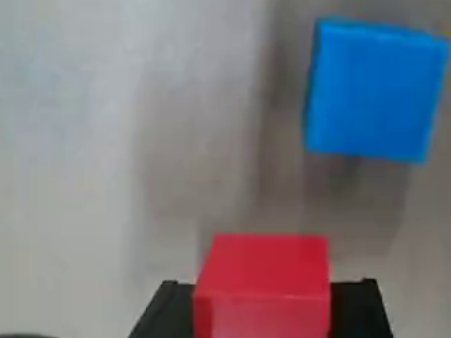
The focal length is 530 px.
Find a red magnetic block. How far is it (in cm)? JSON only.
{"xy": [261, 318], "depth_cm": 12.3}
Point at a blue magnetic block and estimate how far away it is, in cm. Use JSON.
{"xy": [376, 89], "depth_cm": 14.8}
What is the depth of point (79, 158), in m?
0.187
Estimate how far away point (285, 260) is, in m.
0.140
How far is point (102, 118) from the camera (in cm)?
18.3
